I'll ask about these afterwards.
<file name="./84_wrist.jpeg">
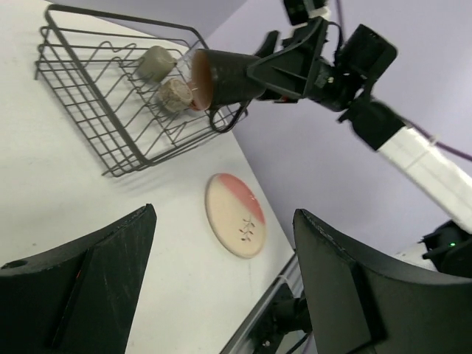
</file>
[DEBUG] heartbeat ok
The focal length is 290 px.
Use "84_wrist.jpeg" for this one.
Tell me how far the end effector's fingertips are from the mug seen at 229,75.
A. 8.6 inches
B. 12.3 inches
A
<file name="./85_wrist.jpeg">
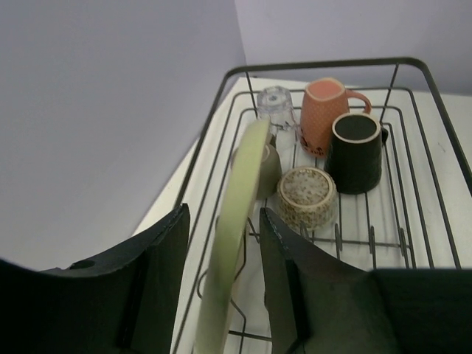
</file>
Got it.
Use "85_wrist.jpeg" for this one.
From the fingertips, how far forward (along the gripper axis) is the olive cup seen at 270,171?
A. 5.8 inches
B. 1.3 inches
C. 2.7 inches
A
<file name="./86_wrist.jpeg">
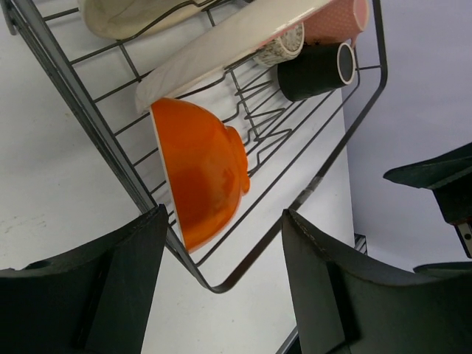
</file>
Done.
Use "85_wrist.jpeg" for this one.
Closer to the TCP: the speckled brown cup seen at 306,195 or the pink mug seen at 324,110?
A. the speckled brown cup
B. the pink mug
A
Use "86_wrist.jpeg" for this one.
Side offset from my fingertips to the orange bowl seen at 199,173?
0.6 inches left
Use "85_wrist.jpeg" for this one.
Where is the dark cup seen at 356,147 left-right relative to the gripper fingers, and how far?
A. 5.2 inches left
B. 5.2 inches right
B
